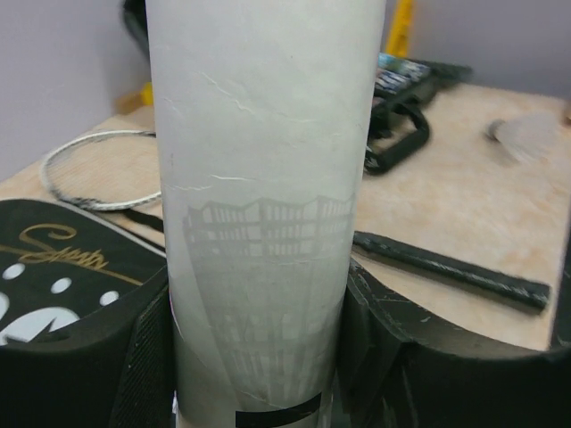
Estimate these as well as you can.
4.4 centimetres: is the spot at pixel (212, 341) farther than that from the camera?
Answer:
Yes
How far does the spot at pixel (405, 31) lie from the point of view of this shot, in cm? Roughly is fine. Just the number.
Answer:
73
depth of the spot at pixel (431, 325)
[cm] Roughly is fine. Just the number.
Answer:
8
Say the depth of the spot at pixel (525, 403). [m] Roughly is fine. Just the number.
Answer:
0.04
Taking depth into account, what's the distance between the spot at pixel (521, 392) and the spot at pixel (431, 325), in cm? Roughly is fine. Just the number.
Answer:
4
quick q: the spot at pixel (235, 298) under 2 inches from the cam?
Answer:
No
